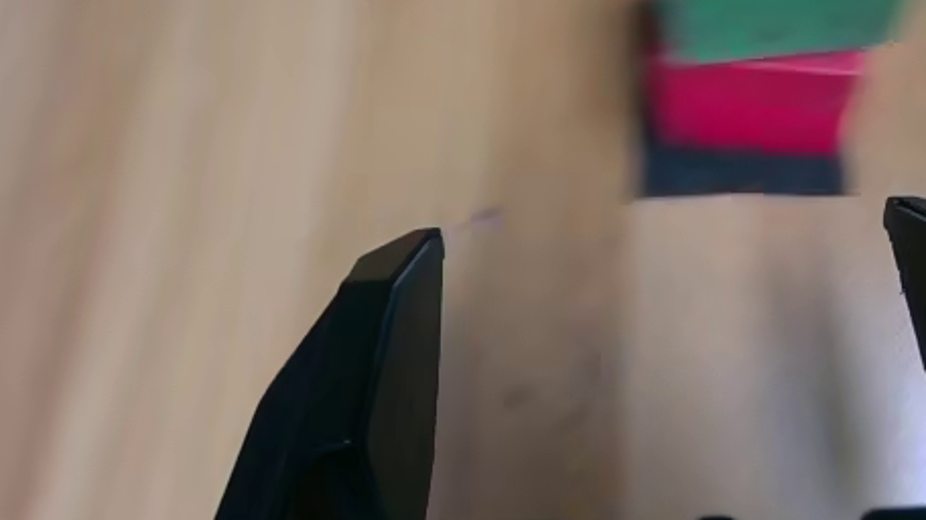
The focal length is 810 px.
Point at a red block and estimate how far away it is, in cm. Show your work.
Position in the image: (782, 104)
Endpoints: (649, 97), (850, 103)
Size in the image = √((850 − 649)² + (103 − 97)²) = 201 px
Physical size ≈ 4.1 cm
Depth = focal length × physical size ÷ size in the image = 810 × 4.1 ÷ 201 = 16.5 cm
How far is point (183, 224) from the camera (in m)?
0.206
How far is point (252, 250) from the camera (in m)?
0.201
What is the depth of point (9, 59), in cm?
23.4
